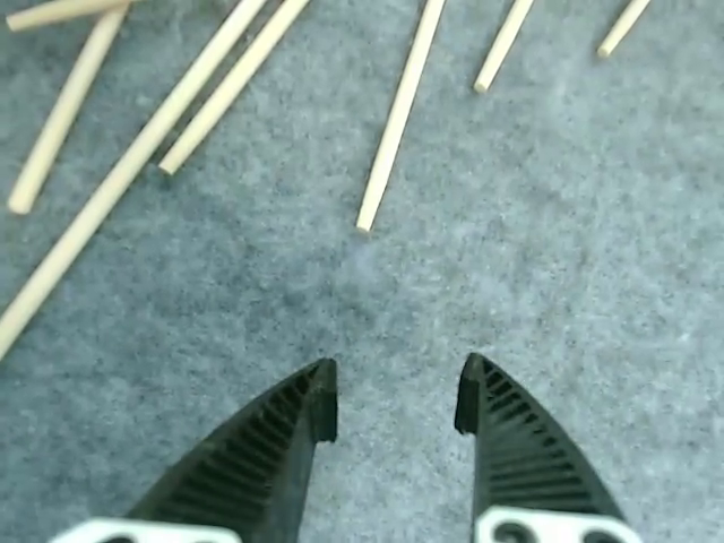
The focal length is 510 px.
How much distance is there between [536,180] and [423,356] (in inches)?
3.16

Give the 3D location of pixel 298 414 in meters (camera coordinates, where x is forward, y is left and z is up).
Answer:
(0.106, 0.017, -0.030)

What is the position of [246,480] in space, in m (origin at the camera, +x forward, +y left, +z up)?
(0.087, 0.023, -0.035)

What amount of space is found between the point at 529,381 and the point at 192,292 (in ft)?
0.369

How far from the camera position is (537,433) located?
98 mm

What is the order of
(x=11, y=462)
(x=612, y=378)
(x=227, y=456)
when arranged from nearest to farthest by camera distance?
(x=227, y=456) < (x=11, y=462) < (x=612, y=378)

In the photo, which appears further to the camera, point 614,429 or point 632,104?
point 632,104

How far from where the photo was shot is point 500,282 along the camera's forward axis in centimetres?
17.7

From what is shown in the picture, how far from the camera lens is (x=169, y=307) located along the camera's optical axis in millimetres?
158

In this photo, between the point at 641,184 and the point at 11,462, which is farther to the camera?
the point at 641,184

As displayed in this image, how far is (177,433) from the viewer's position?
0.148 metres

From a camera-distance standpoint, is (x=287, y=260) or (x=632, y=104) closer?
(x=287, y=260)

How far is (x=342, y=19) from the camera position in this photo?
0.655 feet

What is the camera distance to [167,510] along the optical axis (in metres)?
0.079

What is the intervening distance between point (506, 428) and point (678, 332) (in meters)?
0.115

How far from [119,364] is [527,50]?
18.9 centimetres

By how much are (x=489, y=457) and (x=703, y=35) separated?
0.743 feet

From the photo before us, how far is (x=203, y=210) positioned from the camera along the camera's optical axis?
0.169 meters

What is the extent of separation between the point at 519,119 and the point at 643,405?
0.369 ft

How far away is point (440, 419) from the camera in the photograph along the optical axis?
0.527ft

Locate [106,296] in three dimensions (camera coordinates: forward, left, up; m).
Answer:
(0.156, 0.083, -0.008)

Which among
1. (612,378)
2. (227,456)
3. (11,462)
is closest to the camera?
(227,456)

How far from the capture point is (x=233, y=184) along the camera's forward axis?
0.569 feet
